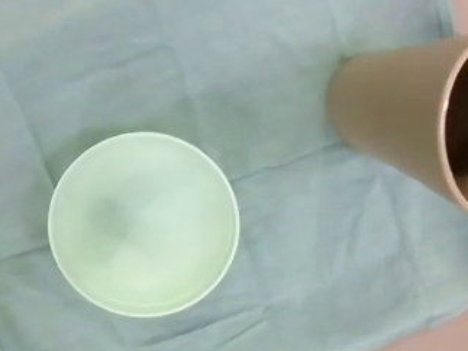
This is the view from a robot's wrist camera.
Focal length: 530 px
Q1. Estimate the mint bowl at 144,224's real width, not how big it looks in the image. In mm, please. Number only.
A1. 117

